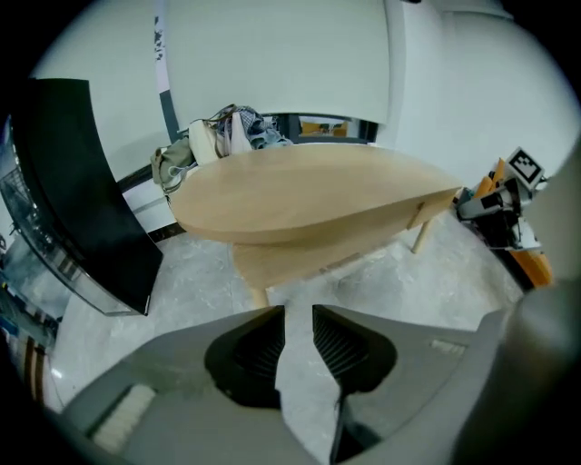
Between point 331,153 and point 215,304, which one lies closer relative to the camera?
point 331,153

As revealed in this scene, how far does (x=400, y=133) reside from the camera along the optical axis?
886 mm

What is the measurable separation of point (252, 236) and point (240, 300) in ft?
1.588

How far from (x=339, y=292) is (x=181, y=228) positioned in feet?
3.348

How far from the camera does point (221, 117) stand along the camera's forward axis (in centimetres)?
51.9

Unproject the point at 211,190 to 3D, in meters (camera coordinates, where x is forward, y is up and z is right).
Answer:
(0.200, 0.072, -0.129)

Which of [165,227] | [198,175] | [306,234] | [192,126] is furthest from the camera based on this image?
[165,227]

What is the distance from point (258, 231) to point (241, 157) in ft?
1.264

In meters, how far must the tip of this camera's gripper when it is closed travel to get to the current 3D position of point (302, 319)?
0.421

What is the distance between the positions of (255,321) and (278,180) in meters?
0.197

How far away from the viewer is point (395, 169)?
0.949 ft

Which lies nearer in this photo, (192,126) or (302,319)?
(302,319)

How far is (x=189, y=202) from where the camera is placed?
17.7cm

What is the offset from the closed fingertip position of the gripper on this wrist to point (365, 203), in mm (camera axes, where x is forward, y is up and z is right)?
(44, 91, 83)

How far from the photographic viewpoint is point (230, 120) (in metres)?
0.520

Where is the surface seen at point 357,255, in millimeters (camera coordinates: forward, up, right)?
(645, -107, 333)

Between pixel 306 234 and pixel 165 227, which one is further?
pixel 165 227

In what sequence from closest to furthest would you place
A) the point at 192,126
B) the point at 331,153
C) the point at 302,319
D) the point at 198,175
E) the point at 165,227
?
1. the point at 198,175
2. the point at 331,153
3. the point at 302,319
4. the point at 192,126
5. the point at 165,227

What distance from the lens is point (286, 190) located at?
0.182m

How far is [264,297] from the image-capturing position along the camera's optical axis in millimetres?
315

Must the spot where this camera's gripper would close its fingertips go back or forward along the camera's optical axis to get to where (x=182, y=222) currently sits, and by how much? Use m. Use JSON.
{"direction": "forward", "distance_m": 0.028}

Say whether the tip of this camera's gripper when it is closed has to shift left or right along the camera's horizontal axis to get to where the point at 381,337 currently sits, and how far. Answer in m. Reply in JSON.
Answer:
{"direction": "right", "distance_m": 0.037}

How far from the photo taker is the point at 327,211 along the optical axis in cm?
14.3

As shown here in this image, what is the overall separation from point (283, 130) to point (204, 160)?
630 millimetres

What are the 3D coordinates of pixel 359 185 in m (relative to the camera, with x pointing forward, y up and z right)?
(0.195, 0.076, 0.106)

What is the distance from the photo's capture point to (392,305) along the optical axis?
0.450m

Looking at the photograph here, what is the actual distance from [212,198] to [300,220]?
135mm
